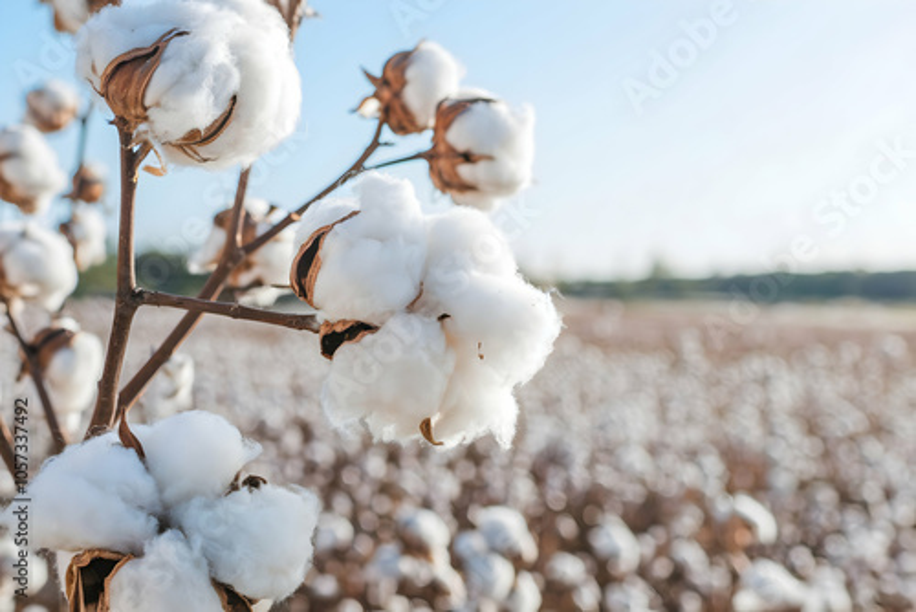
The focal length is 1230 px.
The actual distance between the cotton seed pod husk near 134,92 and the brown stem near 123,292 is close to 0.069 meters.
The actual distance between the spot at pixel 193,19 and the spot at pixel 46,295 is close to 0.248 meters.
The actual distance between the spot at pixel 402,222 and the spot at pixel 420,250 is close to 0.010 meters.
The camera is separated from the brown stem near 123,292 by 0.385 meters.
